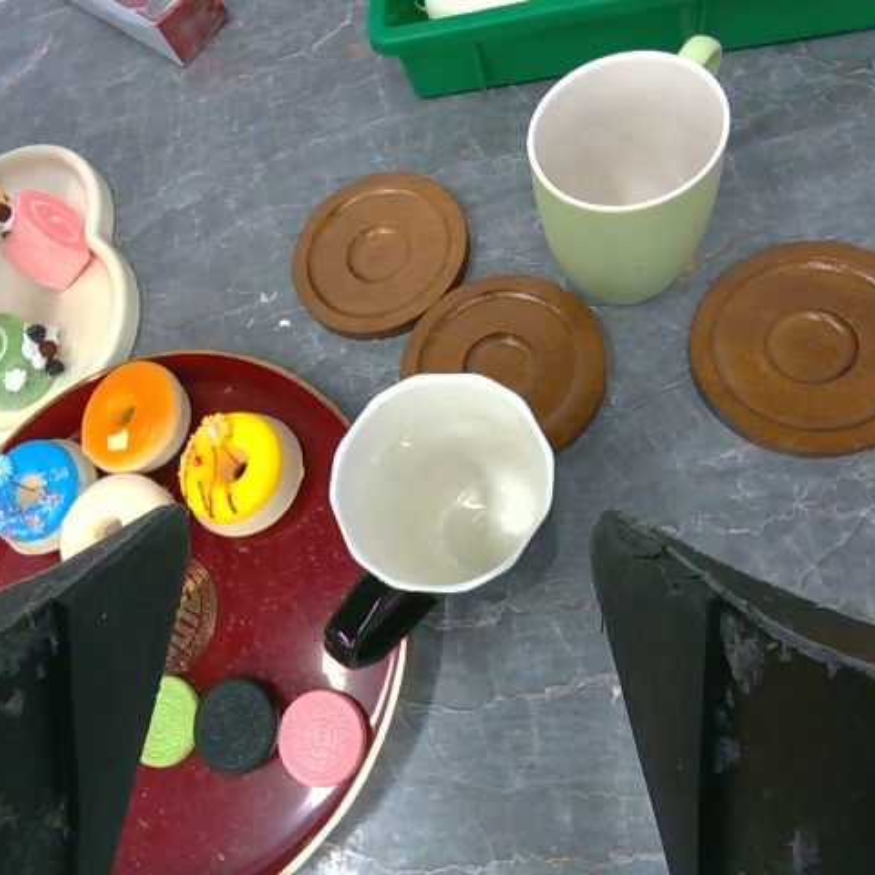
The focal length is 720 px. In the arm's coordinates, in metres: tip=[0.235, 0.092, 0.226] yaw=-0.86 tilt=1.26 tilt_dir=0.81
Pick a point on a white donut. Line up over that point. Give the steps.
White donut: pixel (117, 500)
Where the gripper would land: (522, 627)
Gap right in the picture: about -0.213 m
Gap up in the picture: about 0.075 m
Picture right, in the arm's axes = (cos(yaw), sin(yaw)) = (cos(-0.86), sin(-0.86)) = (0.652, -0.758)
Picture up, in the arm's axes = (-sin(yaw), cos(yaw)) = (0.758, 0.652)
Move = gap right * picture right + gap up * picture up = -0.213 * (0.652, -0.758) + 0.075 * (0.758, 0.652) = (-0.082, 0.210) m
New position = tip + move = (0.235, 0.092) + (-0.082, 0.210) = (0.153, 0.302) m
Length of the move = sqrt((-0.082)^2 + 0.210^2) = 0.225 m
Lined up already (within 0.02 m)? 0.225 >= 0.02, so no
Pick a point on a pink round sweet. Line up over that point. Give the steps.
Pink round sweet: pixel (323, 724)
Where the gripper would land: (522, 627)
Gap right in the picture: about -0.098 m
Gap up in the picture: about -0.042 m
Picture right, in the arm's axes = (cos(yaw), sin(yaw)) = (cos(-0.86), sin(-0.86)) = (0.652, -0.758)
Picture up, in the arm's axes = (-sin(yaw), cos(yaw)) = (0.758, 0.652)
Move = gap right * picture right + gap up * picture up = -0.098 * (0.652, -0.758) + (-0.042) * (0.758, 0.652) = (-0.096, 0.047) m
New position = tip + move = (0.235, 0.092) + (-0.096, 0.047) = (0.139, 0.139) m
Length of the move = sqrt((-0.096)^2 + 0.047^2) = 0.107 m
Lined up already (within 0.02 m)? 0.107 >= 0.02, so no
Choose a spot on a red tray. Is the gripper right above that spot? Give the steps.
Red tray: pixel (267, 591)
Where the gripper would land: (522, 627)
Gap right in the picture: about -0.134 m
Gap up in the picture: about 0.024 m
Picture right, in the arm's axes = (cos(yaw), sin(yaw)) = (cos(-0.86), sin(-0.86)) = (0.652, -0.758)
Picture up, in the arm's axes = (-sin(yaw), cos(yaw)) = (0.758, 0.652)
Move = gap right * picture right + gap up * picture up = -0.134 * (0.652, -0.758) + 0.024 * (0.758, 0.652) = (-0.069, 0.117) m
New position = tip + move = (0.235, 0.092) + (-0.069, 0.117) = (0.166, 0.209) m
Length of the move = sqrt((-0.069)^2 + 0.117^2) = 0.136 m
Lined up (within 0.02 m)? 0.136 >= 0.02, so no
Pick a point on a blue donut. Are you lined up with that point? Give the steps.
Blue donut: pixel (41, 465)
Where the gripper would land: (522, 627)
Gap right in the picture: about -0.268 m
Gap up in the picture: about 0.100 m
Picture right, in the arm's axes = (cos(yaw), sin(yaw)) = (cos(-0.86), sin(-0.86)) = (0.652, -0.758)
Picture up, in the arm's axes = (-sin(yaw), cos(yaw)) = (0.758, 0.652)
Move = gap right * picture right + gap up * picture up = -0.268 * (0.652, -0.758) + 0.100 * (0.758, 0.652) = (-0.099, 0.268) m
New position = tip + move = (0.235, 0.092) + (-0.099, 0.268) = (0.136, 0.360) m
Length of the move = sqrt((-0.099)^2 + 0.268^2) = 0.286 m
Lined up (within 0.02 m)? 0.286 >= 0.02, so no
